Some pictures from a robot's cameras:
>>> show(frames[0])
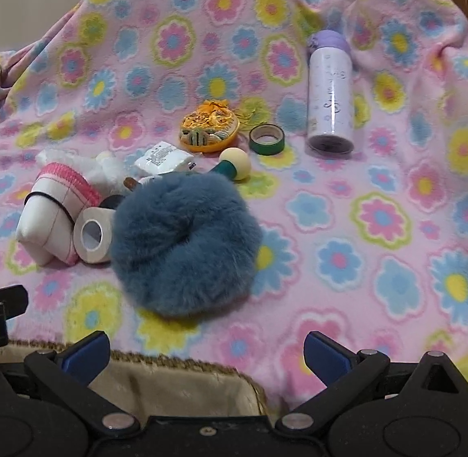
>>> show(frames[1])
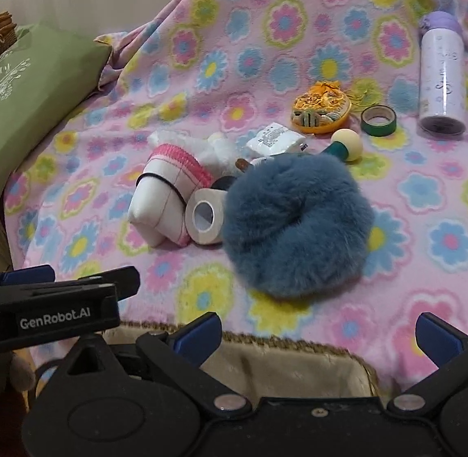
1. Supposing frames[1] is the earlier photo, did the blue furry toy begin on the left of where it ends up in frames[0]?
no
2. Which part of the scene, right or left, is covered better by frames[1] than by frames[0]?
left
